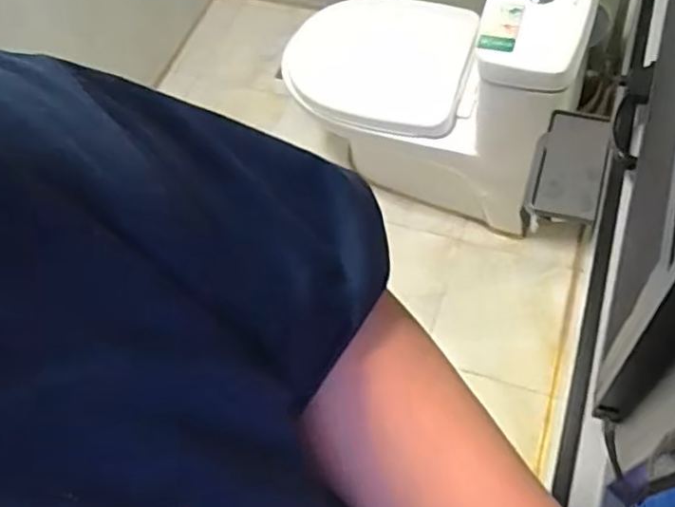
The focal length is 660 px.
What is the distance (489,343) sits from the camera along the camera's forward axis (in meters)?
1.538

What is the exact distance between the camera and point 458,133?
4.347 feet

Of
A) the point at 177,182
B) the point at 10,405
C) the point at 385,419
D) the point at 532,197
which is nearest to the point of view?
the point at 10,405

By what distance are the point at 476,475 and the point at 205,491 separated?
174mm

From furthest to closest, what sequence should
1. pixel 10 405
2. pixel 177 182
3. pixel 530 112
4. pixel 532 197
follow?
pixel 530 112
pixel 532 197
pixel 177 182
pixel 10 405

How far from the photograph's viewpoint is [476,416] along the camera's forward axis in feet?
1.296

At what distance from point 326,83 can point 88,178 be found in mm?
1339

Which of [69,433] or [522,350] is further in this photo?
[522,350]

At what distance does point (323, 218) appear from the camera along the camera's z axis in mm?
391

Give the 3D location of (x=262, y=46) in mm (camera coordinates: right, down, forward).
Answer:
(-237, -693, 2188)

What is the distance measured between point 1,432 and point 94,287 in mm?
48

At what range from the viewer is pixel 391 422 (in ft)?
1.247

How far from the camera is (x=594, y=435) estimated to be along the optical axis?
667mm

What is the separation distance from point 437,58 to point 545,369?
745mm

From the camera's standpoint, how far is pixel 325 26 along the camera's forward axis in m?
1.535

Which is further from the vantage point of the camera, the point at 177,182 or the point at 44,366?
the point at 177,182

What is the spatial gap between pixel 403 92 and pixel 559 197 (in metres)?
0.670

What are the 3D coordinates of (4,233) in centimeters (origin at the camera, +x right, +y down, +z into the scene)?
(-9.7, -0.9, 22.1)

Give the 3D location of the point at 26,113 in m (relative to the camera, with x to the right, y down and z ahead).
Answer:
(-0.101, -0.049, 0.238)

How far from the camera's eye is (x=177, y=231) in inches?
10.78

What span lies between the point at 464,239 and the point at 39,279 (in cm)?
147.1

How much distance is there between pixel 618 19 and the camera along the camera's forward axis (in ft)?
4.957

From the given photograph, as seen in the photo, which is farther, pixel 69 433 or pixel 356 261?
pixel 356 261
